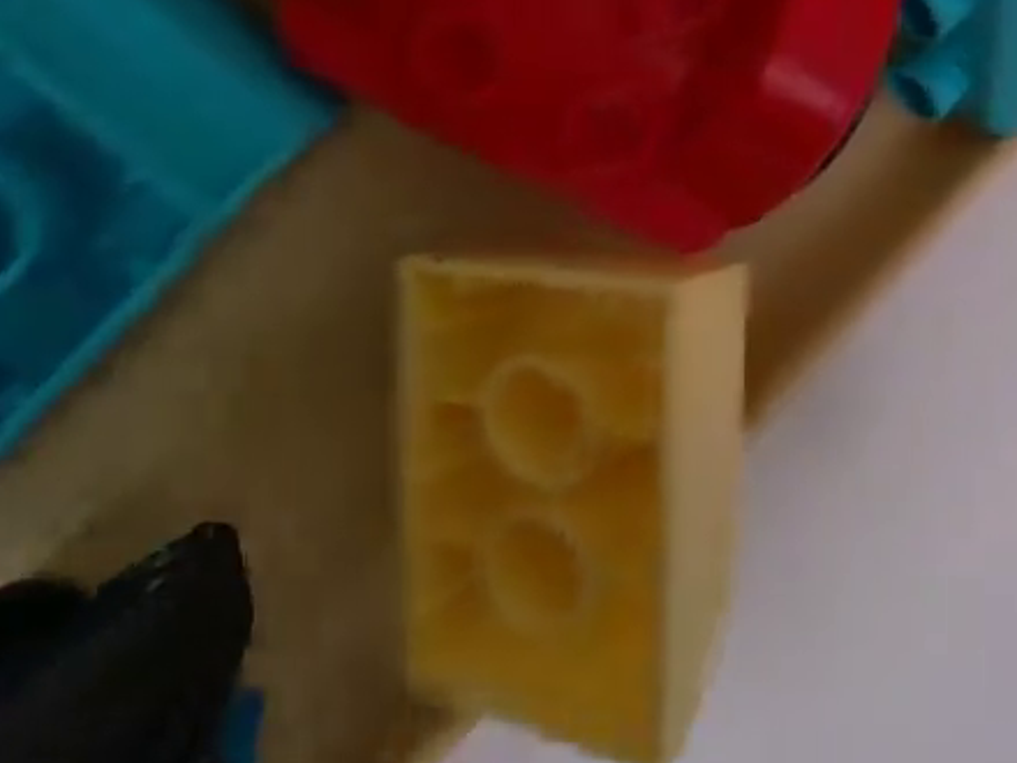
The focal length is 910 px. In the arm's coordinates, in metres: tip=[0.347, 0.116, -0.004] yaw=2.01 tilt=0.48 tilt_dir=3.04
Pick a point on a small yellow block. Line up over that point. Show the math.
Small yellow block: pixel (548, 507)
Going straight down, the gripper lands at: (639, 579)
Gap right in the image ≈ -0.010 m
Gap up in the image ≈ 0.010 m
Image right, in the arm's axes = (cos(yaw), sin(yaw)) = (cos(2.01), sin(2.01)) = (-0.425, 0.905)
Image up, in the arm's axes = (-sin(yaw), cos(yaw)) = (-0.905, -0.425)
Move = gap right × image right + gap up × image up = -0.010 × (-0.425, 0.905) + 0.010 × (-0.905, -0.425) = (-0.005, -0.013) m
Target = tip + move = (0.347, 0.116) + (-0.005, -0.013) = (0.342, 0.103) m
Distance to move = √((-0.005)² + (-0.013)²) = 0.014 m
Lined up before the move (within 0.02 m)? 0.014 < 0.02, so yes
